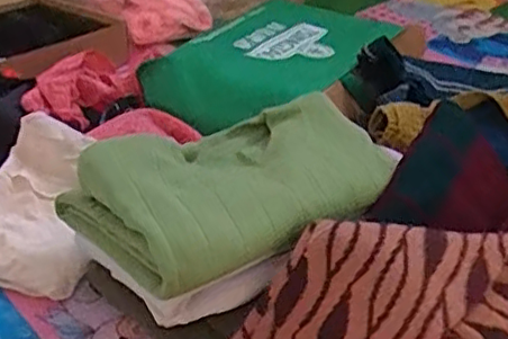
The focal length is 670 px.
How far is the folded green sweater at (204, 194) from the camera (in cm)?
68.7
